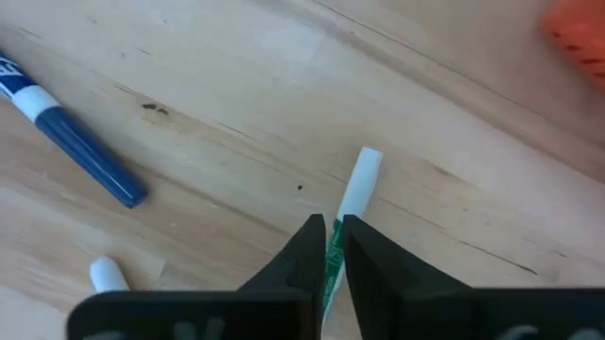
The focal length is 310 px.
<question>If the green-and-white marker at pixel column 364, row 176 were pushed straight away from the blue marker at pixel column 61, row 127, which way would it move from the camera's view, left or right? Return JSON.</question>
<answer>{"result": "right"}</answer>
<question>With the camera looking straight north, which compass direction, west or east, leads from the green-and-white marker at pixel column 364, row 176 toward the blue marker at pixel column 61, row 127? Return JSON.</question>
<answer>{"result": "west"}</answer>
